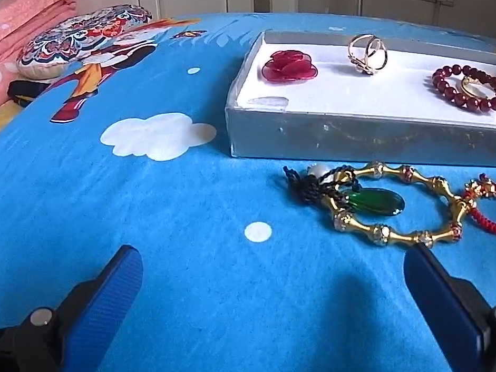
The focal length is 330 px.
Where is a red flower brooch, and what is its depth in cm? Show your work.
Location: (288, 64)
Edges: (262, 69), (312, 62)
Size in the image = sqrt((312 - 262)^2 + (69 - 62)^2) = 50 px
Actual size: about 4.3 cm
Distance from the camera = focal length * actual size / size in the image = 330 * 4.3 / 50 = 28.4 cm
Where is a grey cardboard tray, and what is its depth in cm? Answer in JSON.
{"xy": [258, 131], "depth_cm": 18.2}
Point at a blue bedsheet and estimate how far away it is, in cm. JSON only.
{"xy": [275, 364], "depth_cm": 9.8}
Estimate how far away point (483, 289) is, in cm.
11.5
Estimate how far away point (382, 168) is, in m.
0.17
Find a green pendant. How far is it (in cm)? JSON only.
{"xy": [372, 200], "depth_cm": 15.7}
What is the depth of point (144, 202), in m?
0.17
